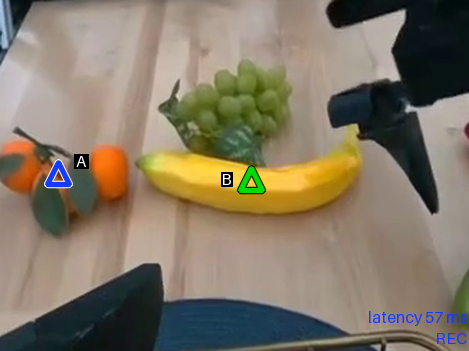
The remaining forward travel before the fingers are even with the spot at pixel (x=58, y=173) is 10 inches.
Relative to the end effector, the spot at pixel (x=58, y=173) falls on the left.
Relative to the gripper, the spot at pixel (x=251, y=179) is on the left.
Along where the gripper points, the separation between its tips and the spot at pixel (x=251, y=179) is 10 inches.
